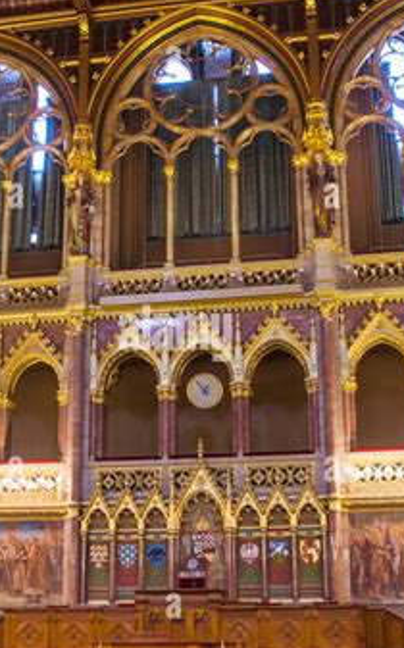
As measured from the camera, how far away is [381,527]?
776 inches

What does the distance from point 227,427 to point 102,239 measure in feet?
15.8

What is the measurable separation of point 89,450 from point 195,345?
119 inches

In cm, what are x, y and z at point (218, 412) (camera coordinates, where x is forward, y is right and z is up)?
(2195, 34, -184)

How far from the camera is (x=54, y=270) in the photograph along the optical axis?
2382cm

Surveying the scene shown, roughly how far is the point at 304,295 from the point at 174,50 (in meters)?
6.79

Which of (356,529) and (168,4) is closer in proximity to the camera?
(356,529)

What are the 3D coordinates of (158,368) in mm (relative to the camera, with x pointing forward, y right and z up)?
(21577, -882, -906)

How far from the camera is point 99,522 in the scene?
20507 mm

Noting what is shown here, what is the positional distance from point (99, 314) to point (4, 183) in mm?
3889

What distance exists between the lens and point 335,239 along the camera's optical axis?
21609 millimetres

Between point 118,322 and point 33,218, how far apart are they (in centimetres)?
404

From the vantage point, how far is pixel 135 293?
72.3 ft

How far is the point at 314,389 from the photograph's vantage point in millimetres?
20805

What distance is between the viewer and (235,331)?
21470mm

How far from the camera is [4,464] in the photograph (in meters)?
21.4

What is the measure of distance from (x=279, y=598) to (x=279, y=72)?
433 inches

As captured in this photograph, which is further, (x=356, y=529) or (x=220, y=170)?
(x=220, y=170)

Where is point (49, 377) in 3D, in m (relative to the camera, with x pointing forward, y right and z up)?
(22.83, -3.30, -1.17)

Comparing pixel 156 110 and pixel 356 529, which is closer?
pixel 356 529

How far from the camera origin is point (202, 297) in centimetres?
2170
